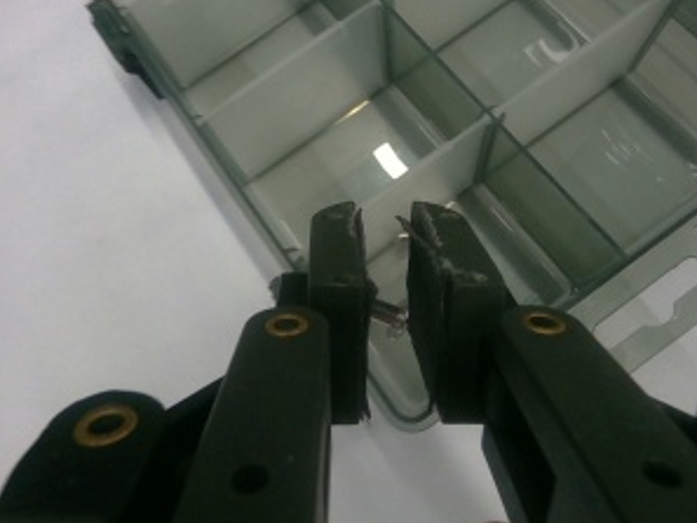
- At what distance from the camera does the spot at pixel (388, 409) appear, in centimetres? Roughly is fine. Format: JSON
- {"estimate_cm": 12}
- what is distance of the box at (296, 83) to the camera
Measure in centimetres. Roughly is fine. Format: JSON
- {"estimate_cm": 15}
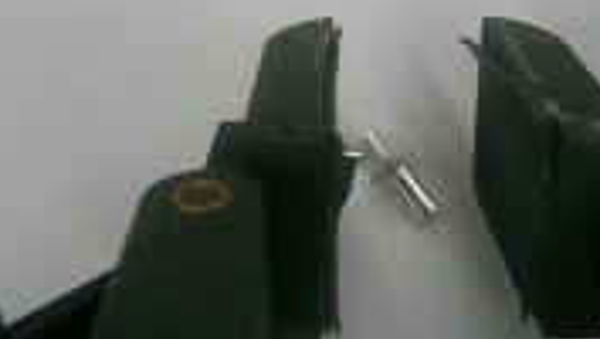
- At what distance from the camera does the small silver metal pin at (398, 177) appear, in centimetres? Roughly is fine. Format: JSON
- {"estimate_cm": 12}
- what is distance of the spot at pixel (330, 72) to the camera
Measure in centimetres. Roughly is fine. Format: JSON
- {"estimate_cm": 10}
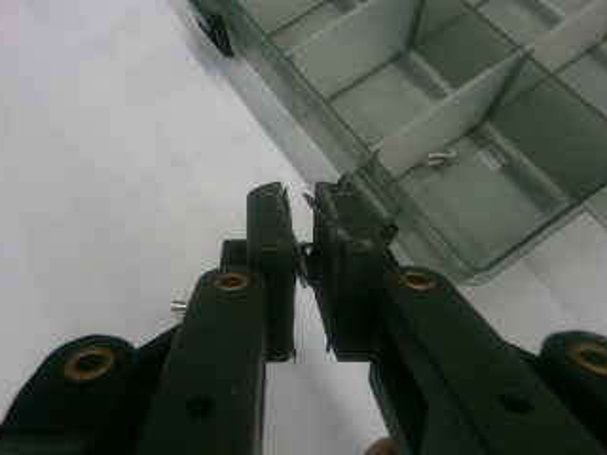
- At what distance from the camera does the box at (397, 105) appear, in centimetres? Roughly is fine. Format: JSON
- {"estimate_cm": 19}
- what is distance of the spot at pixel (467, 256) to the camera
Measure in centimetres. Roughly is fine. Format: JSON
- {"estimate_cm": 16}
